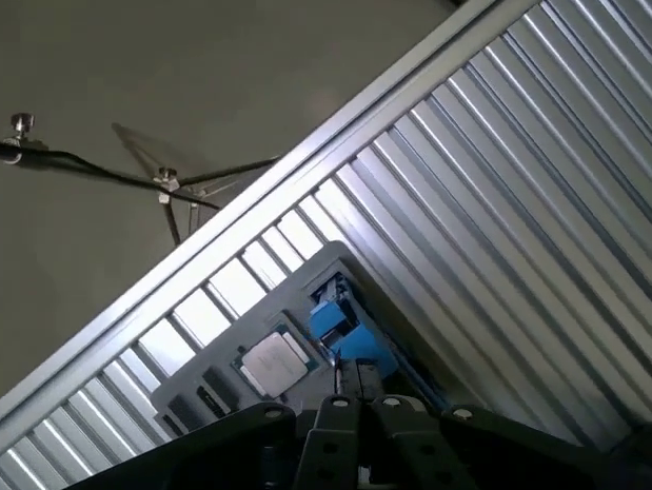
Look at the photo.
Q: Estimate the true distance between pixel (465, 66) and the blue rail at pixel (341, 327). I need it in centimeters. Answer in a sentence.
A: A string stretched from pixel (465, 66) to the blue rail at pixel (341, 327) would measure 26.2 cm.
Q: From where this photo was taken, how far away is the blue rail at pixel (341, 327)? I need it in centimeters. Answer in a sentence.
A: Measured from the camera, the blue rail at pixel (341, 327) is 19.9 cm away.
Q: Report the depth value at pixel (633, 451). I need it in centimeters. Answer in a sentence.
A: Along the camera's viewing axis, pixel (633, 451) is 33.5 cm out.
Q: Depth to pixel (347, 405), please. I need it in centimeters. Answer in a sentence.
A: Pixel (347, 405) is at a depth of 12.1 cm.
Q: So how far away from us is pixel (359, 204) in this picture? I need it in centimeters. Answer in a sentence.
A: Pixel (359, 204) sits 34.5 cm from the camera.
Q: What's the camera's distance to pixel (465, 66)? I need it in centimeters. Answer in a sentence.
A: The depth at pixel (465, 66) is 34.7 cm.
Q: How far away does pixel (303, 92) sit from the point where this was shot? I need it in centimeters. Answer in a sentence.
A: The range from the camera to pixel (303, 92) is 108.3 cm.
